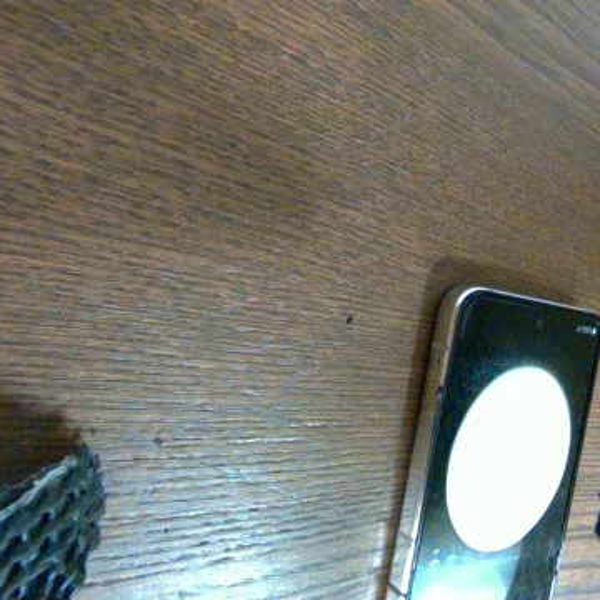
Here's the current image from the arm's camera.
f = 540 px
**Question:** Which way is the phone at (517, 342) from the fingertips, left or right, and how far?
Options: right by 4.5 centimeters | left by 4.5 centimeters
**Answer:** right by 4.5 centimeters

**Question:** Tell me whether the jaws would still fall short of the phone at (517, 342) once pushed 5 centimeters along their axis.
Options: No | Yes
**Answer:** Yes

